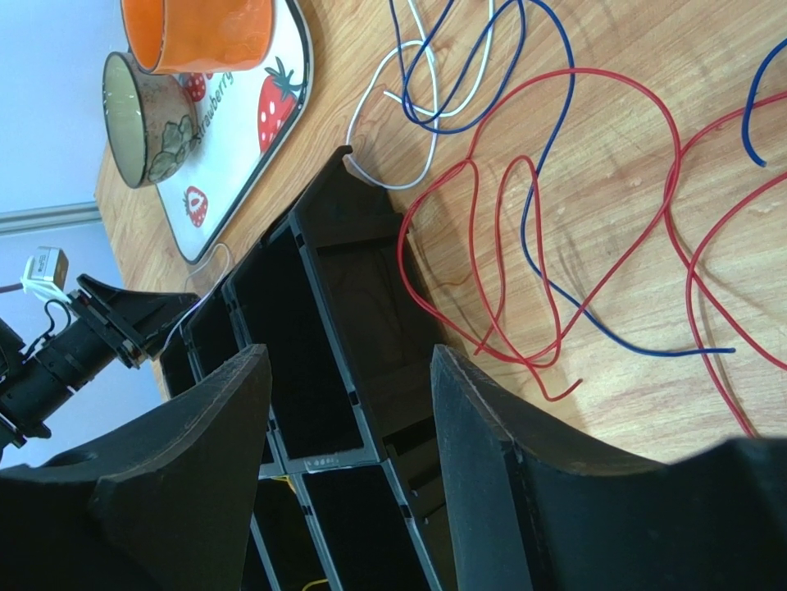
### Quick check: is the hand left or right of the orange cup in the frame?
Right

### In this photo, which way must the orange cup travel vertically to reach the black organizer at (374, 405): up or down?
Down

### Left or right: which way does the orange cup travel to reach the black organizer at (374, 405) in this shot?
Right

